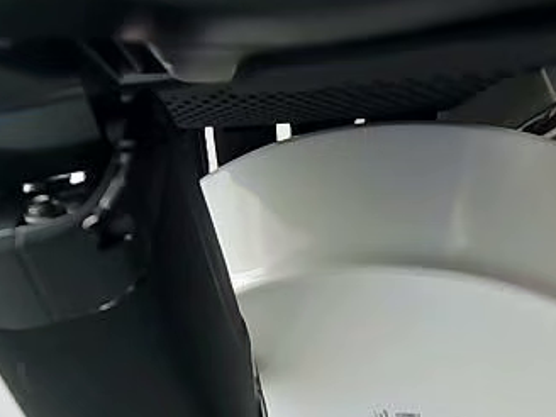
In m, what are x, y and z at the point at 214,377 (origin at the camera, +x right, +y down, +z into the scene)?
(-0.009, 0.024, 0.071)

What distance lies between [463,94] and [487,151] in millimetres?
21

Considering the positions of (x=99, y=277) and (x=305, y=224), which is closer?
(x=99, y=277)

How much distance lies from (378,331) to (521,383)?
1.37 inches

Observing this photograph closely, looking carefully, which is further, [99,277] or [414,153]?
[414,153]

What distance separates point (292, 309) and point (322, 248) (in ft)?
0.05

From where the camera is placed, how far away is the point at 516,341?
0.11 m

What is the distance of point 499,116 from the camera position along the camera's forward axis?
0.538 ft

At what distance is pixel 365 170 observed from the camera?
0.355ft

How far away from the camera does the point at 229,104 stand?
80 millimetres

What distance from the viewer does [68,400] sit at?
65 mm

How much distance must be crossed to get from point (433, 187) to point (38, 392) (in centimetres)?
7.9

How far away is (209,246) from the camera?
7.0 centimetres

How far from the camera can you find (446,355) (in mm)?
112

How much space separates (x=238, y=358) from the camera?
0.250 feet

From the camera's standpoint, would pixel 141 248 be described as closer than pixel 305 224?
Yes

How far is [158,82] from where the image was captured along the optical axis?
0.06m

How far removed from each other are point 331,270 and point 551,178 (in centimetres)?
4.7

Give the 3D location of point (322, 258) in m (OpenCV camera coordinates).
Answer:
(0.009, 0.010, 0.105)

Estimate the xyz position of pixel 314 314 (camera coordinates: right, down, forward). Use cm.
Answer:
(0.8, 2.4, 11.2)
